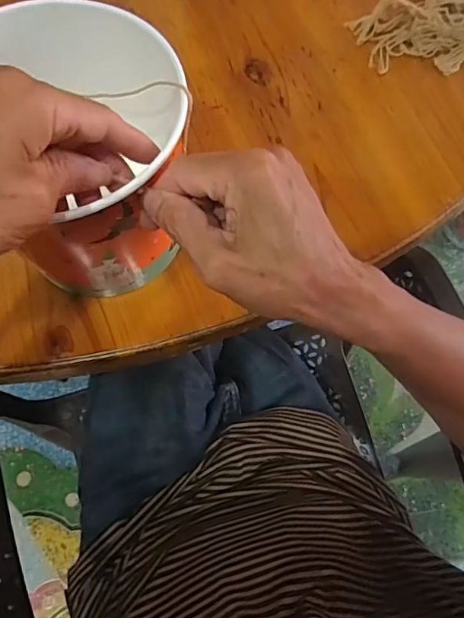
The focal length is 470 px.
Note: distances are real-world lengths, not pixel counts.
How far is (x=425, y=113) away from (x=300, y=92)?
11.9 cm

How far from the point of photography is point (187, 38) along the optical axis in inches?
19.38

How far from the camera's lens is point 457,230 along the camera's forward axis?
1.229 m

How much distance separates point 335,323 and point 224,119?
0.275m

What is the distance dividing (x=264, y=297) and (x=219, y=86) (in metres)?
0.300

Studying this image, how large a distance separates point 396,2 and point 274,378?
38.6 centimetres

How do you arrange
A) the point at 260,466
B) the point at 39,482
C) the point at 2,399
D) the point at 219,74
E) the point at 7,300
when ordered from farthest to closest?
the point at 39,482 → the point at 2,399 → the point at 219,74 → the point at 260,466 → the point at 7,300

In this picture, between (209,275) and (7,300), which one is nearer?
(209,275)

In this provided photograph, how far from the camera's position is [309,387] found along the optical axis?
1.697 ft

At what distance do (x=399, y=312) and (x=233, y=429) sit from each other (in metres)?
0.234

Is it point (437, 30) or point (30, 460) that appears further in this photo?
point (30, 460)

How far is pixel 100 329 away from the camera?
36.9 cm

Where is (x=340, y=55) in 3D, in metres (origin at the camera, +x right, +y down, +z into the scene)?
(0.108, -0.251, 0.476)

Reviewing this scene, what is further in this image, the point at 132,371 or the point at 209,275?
the point at 132,371

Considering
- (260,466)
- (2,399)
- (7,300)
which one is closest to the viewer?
(7,300)

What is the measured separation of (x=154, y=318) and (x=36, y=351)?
0.093 meters

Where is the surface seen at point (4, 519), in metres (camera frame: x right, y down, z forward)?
(-0.225, 0.210, 0.462)

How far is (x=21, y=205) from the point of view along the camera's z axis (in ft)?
0.673

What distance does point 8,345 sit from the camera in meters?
0.366

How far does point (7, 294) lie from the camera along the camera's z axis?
38.5 centimetres

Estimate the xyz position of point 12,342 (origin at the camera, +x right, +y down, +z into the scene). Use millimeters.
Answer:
(-169, 27, 367)

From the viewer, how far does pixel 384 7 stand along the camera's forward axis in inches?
18.18

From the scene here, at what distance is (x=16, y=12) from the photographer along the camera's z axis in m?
0.304
